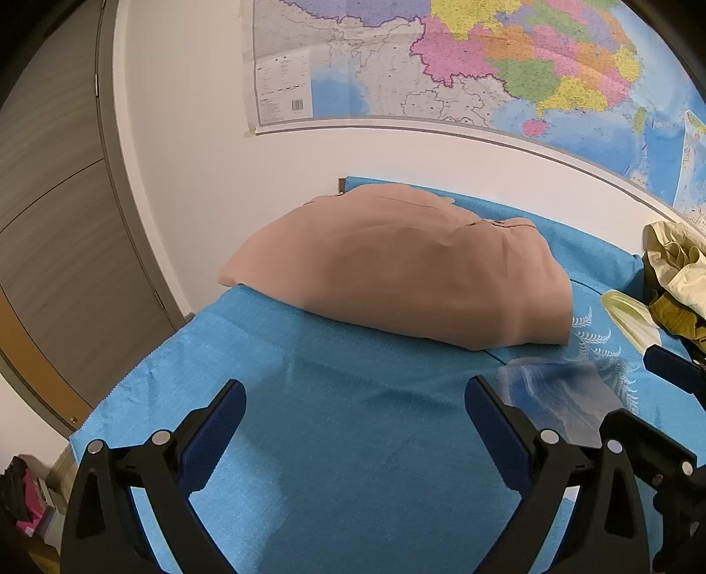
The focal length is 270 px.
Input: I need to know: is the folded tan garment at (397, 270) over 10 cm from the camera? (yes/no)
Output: yes
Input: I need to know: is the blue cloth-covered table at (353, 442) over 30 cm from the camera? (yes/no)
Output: no
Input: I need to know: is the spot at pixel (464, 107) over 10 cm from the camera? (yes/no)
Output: yes
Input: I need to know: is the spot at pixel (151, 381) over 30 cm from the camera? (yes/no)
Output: no
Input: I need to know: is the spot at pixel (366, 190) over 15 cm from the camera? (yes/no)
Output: yes
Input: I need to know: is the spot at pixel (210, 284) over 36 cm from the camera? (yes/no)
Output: yes
